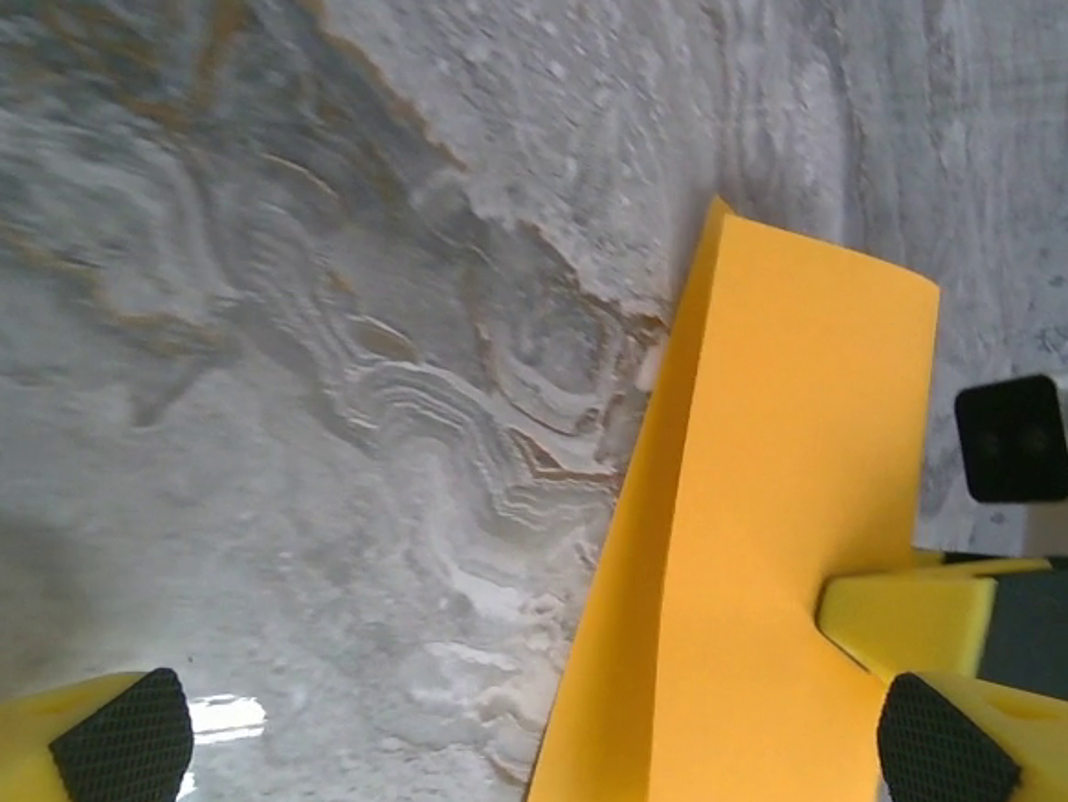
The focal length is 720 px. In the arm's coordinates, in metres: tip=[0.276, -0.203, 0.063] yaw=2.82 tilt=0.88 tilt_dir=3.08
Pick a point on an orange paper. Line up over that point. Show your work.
Orange paper: pixel (711, 751)
Spot straight below the gripper: (310, 596)
Error right in the image ≈ 0.089 m
Error up in the image ≈ -0.066 m
Image right, in the arm's axes = (cos(yaw), sin(yaw)) = (cos(2.82), sin(2.82)) = (-0.949, 0.316)
Image up, in the arm's axes = (-sin(yaw), cos(yaw)) = (-0.316, -0.949)
Move = error right * image right + error up * image up = 0.089 * (-0.949, 0.316) + (-0.066) * (-0.316, -0.949) = (-0.064, 0.091) m
Goal = tip + move = (0.276, -0.203) + (-0.064, 0.091) = (0.212, -0.112) m
Length of the move = sqrt((-0.064)^2 + 0.091^2) = 0.111 m
Lined up already (within 0.02 m)? 0.111 >= 0.02, so no
